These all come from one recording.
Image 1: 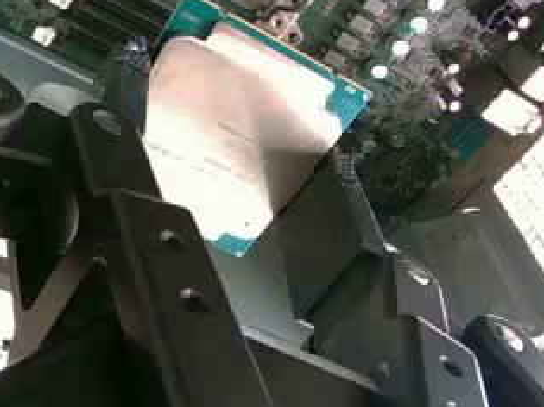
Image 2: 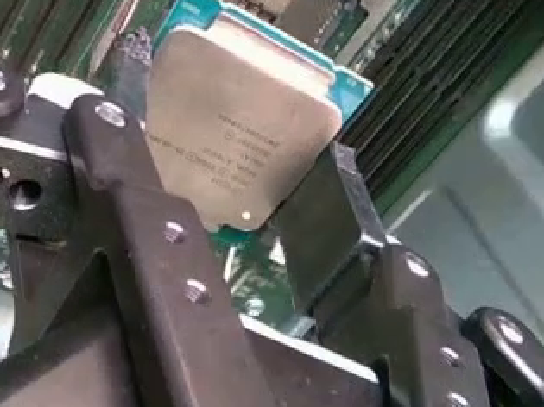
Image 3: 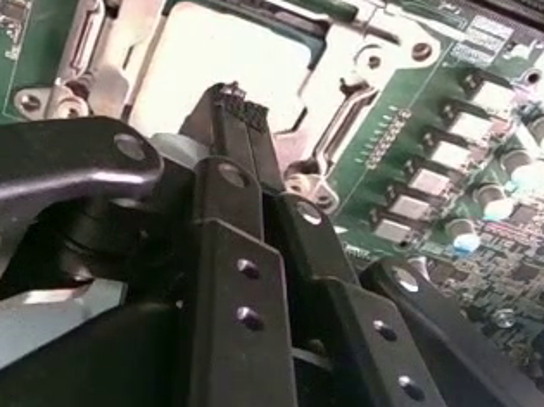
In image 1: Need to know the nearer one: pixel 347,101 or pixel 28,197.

Pixel 28,197.

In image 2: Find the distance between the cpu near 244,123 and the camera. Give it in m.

Roughly 0.15 m.

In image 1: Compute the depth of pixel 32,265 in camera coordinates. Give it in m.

Roughly 0.11 m.

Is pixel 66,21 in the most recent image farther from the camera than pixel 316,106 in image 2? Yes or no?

Yes.

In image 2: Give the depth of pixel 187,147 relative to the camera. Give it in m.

Roughly 0.15 m.

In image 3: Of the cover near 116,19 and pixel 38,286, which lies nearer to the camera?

Pixel 38,286.

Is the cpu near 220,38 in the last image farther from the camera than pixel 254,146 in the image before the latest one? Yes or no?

Yes.

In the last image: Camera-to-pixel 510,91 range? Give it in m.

Roughly 0.19 m.

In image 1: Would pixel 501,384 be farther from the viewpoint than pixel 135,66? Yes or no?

No.

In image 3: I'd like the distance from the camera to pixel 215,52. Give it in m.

Roughly 0.18 m.

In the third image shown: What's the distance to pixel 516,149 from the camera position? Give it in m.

Roughly 0.21 m.

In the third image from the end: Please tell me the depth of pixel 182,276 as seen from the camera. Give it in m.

Roughly 0.08 m.

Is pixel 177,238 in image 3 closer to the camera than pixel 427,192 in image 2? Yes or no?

Yes.

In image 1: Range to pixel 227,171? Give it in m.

Roughly 0.16 m.

